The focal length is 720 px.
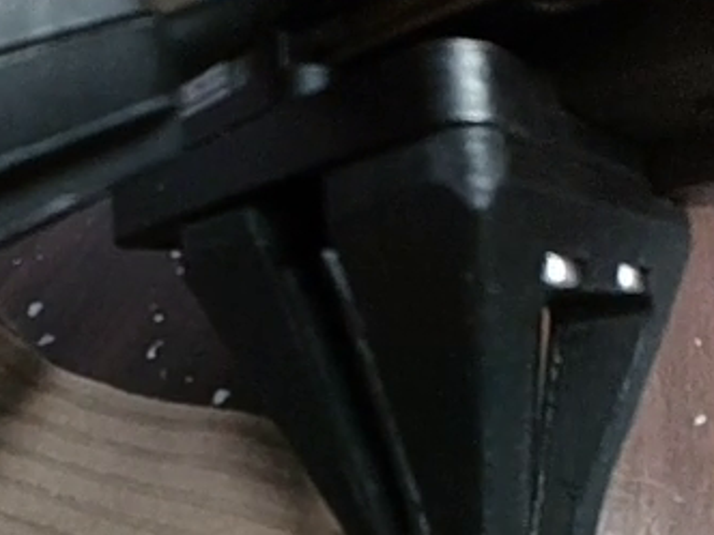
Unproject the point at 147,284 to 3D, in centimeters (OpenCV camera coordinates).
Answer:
(-4.7, 0.3, 15.9)

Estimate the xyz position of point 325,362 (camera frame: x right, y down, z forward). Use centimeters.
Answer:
(-0.4, 1.2, 9.1)

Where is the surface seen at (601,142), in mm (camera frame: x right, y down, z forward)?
(29, -16, 84)

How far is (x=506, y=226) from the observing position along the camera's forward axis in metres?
0.07

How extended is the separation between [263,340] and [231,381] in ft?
0.18

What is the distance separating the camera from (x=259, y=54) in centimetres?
8.6

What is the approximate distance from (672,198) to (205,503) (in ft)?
0.29

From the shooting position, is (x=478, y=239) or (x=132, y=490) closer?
(x=478, y=239)

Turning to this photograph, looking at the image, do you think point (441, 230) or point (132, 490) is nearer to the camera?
point (441, 230)

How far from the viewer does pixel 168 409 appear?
131 millimetres

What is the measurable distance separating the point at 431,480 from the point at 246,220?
3.8cm

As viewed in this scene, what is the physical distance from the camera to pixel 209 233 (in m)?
0.09

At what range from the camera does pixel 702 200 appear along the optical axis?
0.10 m

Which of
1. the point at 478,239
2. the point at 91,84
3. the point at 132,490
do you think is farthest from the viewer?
the point at 132,490

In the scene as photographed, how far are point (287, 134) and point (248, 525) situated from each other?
0.07 m

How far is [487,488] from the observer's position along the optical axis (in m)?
0.08

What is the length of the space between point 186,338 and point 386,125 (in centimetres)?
9.2

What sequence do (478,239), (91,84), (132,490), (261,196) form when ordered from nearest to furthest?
(91,84) → (478,239) → (261,196) → (132,490)

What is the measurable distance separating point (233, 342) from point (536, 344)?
0.04 m

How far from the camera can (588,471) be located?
9.8 centimetres

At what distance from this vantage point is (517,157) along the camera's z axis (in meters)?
0.07

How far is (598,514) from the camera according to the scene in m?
0.10
